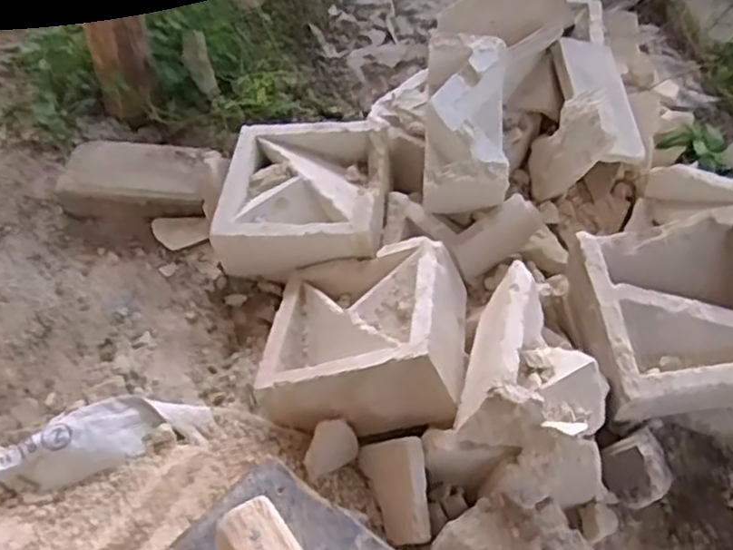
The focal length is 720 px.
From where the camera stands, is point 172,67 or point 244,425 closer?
point 244,425

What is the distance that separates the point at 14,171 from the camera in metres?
1.082

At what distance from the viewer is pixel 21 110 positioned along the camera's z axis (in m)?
1.177

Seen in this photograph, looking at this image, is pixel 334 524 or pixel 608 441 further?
pixel 608 441

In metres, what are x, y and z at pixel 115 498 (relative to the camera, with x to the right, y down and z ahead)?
(-0.247, 0.220, 0.724)

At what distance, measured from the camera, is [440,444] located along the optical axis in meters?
0.708

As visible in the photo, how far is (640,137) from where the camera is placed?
980 millimetres

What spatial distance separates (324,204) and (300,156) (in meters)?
0.087

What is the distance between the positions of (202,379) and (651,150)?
67.9 cm

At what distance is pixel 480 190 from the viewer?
2.789ft

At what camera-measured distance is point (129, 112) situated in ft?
3.574

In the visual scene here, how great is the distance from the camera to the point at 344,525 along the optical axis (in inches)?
26.14

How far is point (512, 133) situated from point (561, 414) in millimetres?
456

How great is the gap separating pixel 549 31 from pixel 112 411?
75.1 cm

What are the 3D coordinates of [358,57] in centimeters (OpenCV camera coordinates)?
(-1.3, -38.6, 128.7)

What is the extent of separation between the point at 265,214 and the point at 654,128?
56.7 cm

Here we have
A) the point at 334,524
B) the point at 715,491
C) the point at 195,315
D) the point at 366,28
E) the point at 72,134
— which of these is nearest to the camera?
the point at 334,524

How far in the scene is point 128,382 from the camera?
0.815 meters

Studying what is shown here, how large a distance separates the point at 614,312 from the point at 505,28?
48.2 cm

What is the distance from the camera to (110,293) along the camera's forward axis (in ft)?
3.060

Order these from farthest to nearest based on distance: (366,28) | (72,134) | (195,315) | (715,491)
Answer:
(366,28)
(72,134)
(195,315)
(715,491)

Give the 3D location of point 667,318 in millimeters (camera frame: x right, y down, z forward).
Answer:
(313, 45, 739)
